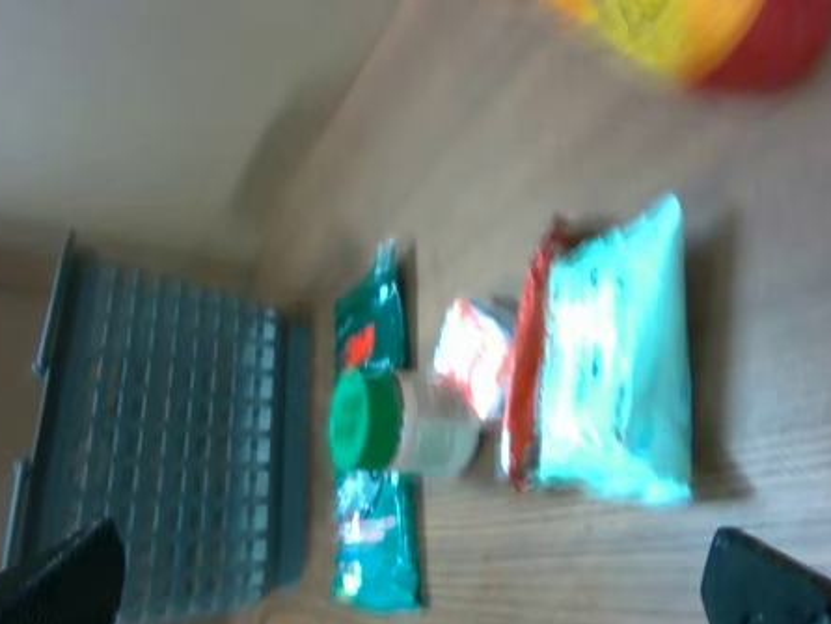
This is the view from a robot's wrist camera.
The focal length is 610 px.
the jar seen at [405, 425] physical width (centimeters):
6.0
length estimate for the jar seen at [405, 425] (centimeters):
9.7
